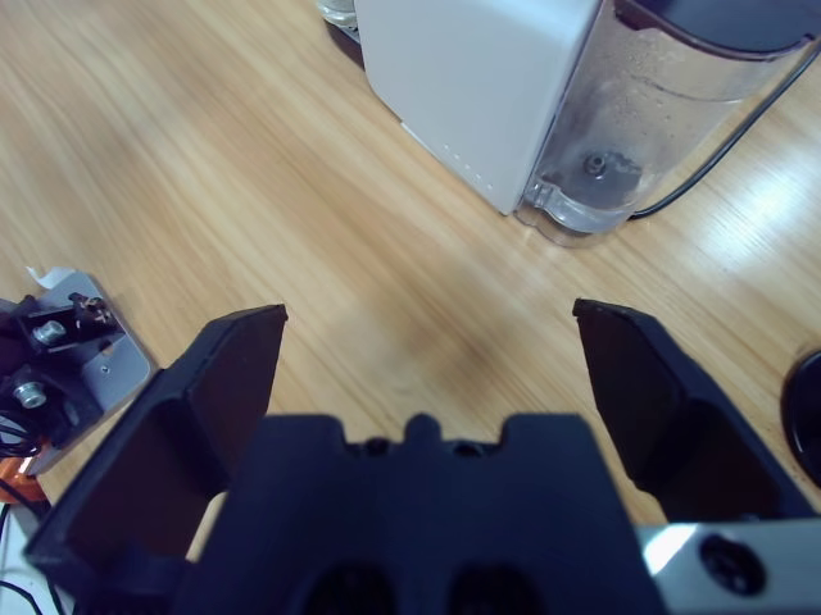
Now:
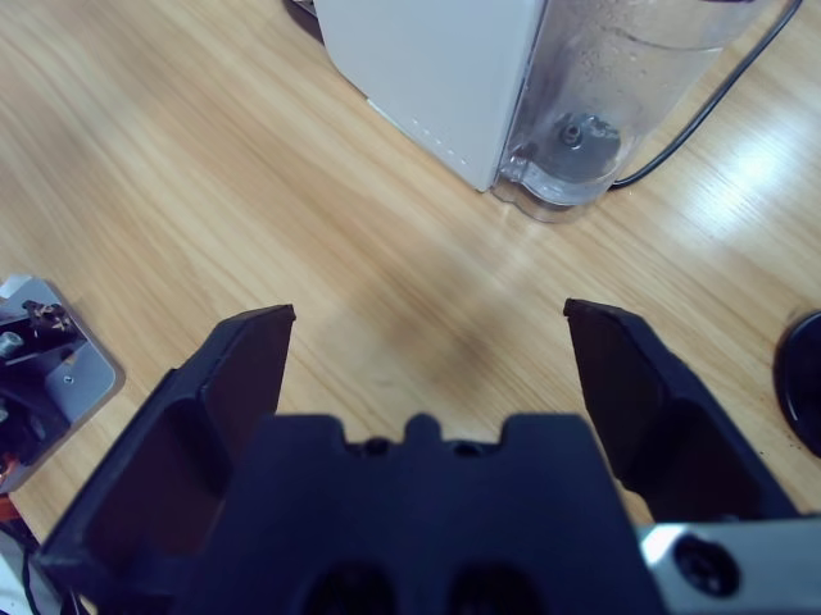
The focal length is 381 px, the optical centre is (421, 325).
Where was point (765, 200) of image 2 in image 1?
[778, 237]
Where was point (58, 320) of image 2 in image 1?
[100, 313]
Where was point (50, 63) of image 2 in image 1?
[101, 68]
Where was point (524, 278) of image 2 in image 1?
[541, 299]
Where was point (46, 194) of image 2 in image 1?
[93, 192]
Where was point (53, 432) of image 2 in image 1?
[86, 419]
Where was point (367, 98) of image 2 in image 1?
[401, 121]
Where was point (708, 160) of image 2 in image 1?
[725, 196]
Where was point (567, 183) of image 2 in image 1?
[588, 211]
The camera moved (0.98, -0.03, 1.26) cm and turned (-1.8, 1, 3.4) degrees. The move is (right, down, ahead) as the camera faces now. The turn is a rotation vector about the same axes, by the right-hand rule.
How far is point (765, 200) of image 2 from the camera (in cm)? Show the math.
Match in image 1: (778, 237)
Lens distortion: small
Corrected for the turn = (778, 237) rotated by (1.8, -1, -3.4) degrees = (763, 205)
Parallax in y = 205 − 200 = 5 px, too small to triangulate
Depth by eye ≈ 28.7 cm
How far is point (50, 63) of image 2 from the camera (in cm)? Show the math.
Match in image 1: (101, 68)
Lens distortion: too large to triangulate
Depth by eye ≈ 32.1 cm
